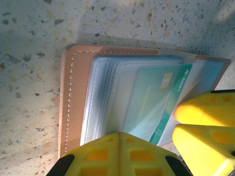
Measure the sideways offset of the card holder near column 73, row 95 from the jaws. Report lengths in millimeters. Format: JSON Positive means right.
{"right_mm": -22}

